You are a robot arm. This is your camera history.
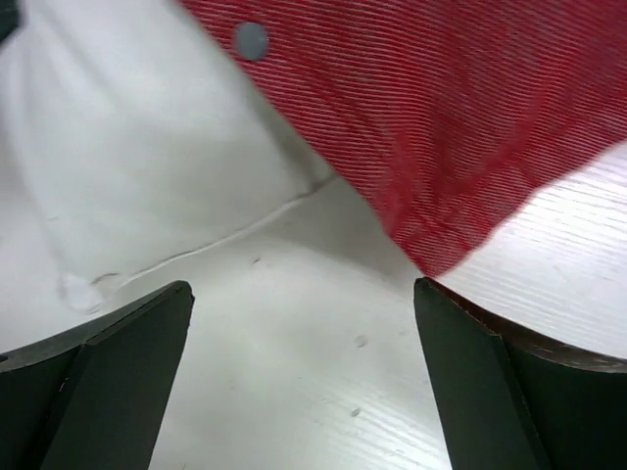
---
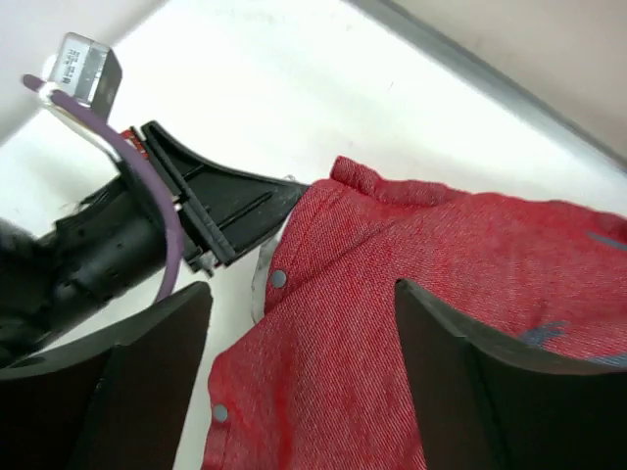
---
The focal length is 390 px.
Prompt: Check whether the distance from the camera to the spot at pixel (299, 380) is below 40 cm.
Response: yes

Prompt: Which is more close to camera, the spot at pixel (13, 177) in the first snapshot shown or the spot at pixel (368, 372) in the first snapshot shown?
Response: spot at pixel (368, 372) in the first snapshot shown

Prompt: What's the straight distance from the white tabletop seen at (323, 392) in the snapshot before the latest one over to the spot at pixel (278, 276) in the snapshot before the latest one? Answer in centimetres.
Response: 8.0

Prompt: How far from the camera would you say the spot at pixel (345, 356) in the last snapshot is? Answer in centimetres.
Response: 21.4

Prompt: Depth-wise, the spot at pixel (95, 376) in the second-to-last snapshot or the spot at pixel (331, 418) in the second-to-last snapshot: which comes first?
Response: spot at pixel (95, 376) in the second-to-last snapshot

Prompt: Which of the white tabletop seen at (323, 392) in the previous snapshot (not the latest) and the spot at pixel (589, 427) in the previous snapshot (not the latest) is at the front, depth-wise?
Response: spot at pixel (589, 427) in the previous snapshot (not the latest)

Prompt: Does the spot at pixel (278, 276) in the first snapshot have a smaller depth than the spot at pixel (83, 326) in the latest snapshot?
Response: yes

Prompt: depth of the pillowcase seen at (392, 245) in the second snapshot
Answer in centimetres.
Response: 24.0

